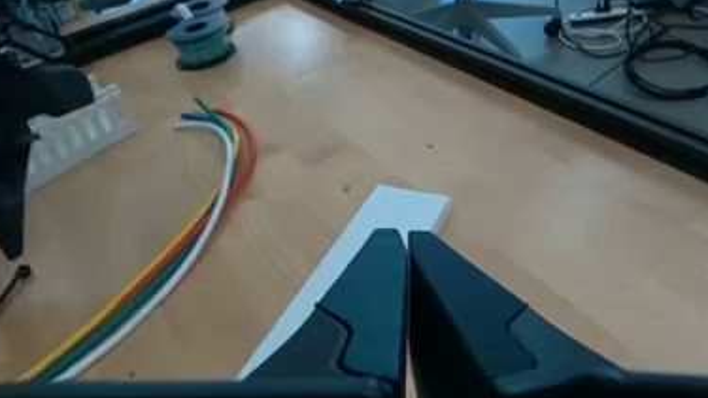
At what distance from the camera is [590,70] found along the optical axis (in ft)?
6.793

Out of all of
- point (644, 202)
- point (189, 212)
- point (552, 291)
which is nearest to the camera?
point (552, 291)

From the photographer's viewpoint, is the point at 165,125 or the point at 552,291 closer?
the point at 552,291

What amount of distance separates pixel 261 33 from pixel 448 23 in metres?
1.746

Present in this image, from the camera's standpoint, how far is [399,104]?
50.0 cm

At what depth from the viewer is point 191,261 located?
382mm

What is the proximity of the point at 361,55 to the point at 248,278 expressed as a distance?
0.297 metres

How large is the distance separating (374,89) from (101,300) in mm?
282

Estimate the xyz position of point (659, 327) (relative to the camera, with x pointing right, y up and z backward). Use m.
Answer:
(0.143, -0.060, -0.291)

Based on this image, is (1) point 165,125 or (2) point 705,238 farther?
(1) point 165,125

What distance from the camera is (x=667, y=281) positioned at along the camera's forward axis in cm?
31.1

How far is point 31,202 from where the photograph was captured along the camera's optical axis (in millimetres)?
475

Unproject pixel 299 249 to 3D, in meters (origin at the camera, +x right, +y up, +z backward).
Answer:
(-0.034, -0.031, -0.378)

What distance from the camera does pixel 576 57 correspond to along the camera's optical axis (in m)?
2.158

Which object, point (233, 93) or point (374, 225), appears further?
point (233, 93)

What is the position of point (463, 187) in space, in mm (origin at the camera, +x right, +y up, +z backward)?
(71, 8, -398)

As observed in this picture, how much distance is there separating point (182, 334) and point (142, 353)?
23 millimetres

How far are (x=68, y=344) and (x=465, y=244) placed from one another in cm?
23.2

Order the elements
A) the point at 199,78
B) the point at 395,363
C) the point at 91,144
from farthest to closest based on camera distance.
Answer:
the point at 199,78, the point at 91,144, the point at 395,363

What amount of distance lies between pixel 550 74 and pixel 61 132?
1.310 feet

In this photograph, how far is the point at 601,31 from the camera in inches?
89.33

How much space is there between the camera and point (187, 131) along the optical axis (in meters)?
0.527

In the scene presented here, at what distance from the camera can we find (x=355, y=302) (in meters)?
0.076
